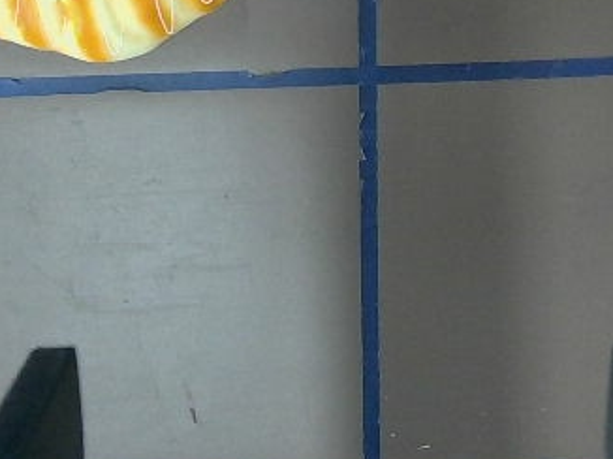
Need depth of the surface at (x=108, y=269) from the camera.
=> approximately 496 mm
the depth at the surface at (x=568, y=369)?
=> approximately 518 mm
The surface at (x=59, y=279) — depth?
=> approximately 498 mm
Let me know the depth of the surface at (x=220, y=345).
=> approximately 511 mm
